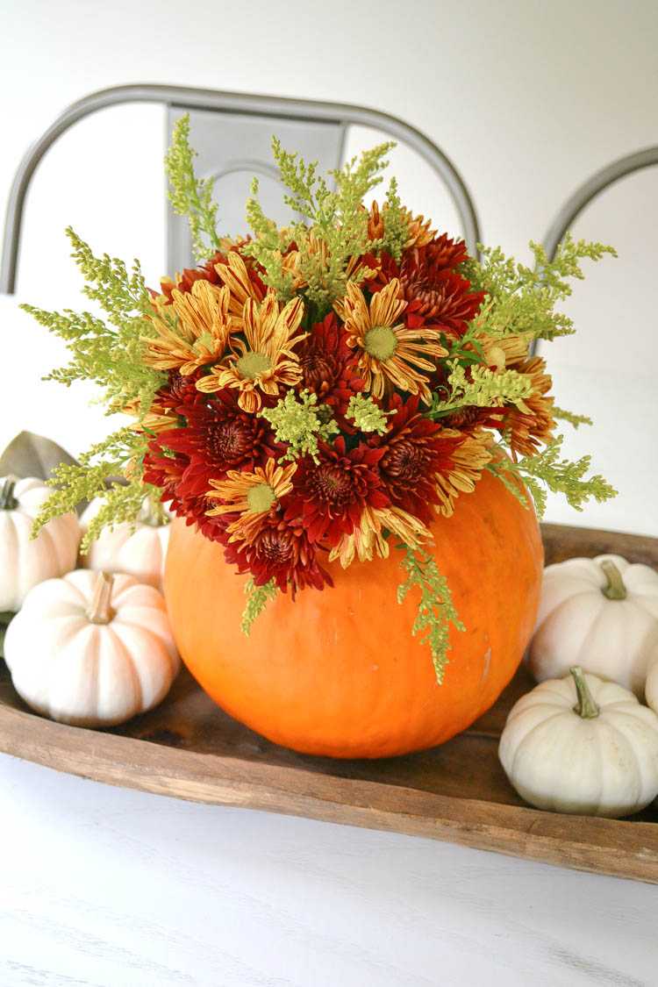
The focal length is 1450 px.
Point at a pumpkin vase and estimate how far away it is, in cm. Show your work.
Position in the image: (363, 637)
Endpoints: (189, 666), (538, 604)
Size in the image = √((538 - 189)² + (666 - 604)²) = 354 px
Real size ≈ 19.0 cm
Depth = focal length · real size / size in the image = 1450 · 19.0 / 354 = 77.8 cm
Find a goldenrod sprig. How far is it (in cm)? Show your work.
Position in the image: (191, 191)
Endpoints: (174, 125), (206, 258)
Size in the image = √((206 - 174)² + (258 - 125)²) = 137 px
Real size ≈ 7.1 cm
Depth = focal length · real size / size in the image = 1450 · 7.1 / 137 = 75.1 cm
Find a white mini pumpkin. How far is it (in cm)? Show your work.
Position in the image: (128, 547)
Endpoints: (82, 529), (164, 559)
Size in the image = √((164 - 82)² + (559 - 529)²) = 87 px
Real size ≈ 5.6 cm
Depth = focal length · real size / size in the image = 1450 · 5.6 / 87 = 93.3 cm
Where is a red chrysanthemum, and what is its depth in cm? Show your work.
Position in the image: (425, 460)
Endpoints: (390, 402), (450, 504)
Size in the image = √((450 - 390)² + (504 - 402)²) = 118 px
Real size ≈ 5.7 cm
Depth = focal length · real size / size in the image = 1450 · 5.7 / 118 = 70.0 cm
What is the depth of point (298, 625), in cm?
76.0
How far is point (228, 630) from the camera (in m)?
0.78
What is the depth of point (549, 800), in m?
0.77
